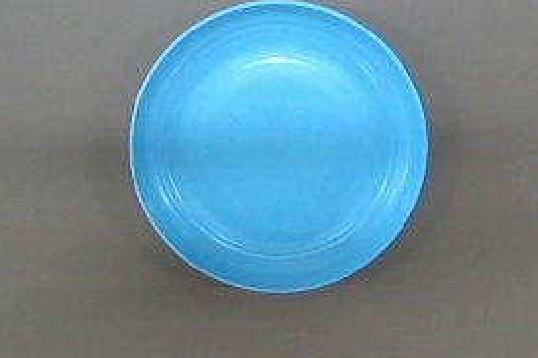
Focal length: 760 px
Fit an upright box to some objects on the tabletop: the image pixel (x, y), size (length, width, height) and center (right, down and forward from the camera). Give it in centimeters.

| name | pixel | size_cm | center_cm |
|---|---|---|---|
| blue plate | [277, 146] | [19.2, 19.2, 2.1] | [0.6, -2.1, 51.7] |

